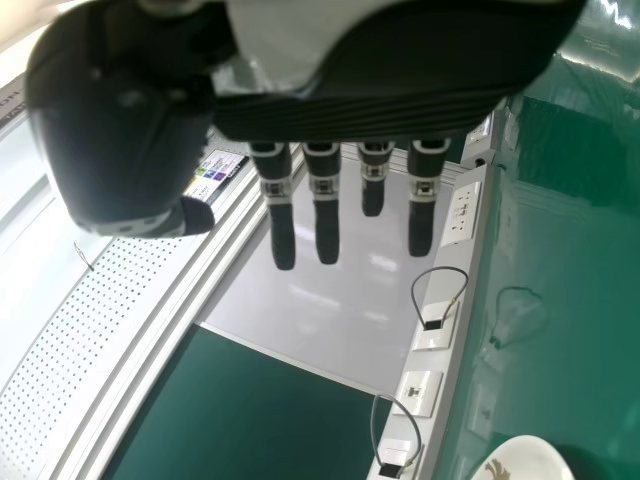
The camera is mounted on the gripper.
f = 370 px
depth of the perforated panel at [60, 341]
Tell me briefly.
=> Roughly 29.3 inches from the viewpoint.
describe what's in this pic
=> A black robotic hand with four fingers pointing down hangs over a glossy green surface, beside a white strip of sockets with looped cables, a grey and green panel, and a white perforated panel.
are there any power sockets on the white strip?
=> Yes, several.
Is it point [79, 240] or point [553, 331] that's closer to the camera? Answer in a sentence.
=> I'd say point [553, 331].
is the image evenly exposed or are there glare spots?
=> Glare spots on shiny surfaces.
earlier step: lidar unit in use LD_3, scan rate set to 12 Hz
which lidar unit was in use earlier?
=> The lidar unit in use was LD_3.
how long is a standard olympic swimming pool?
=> An Olympic swimming pool is 50 metres long.
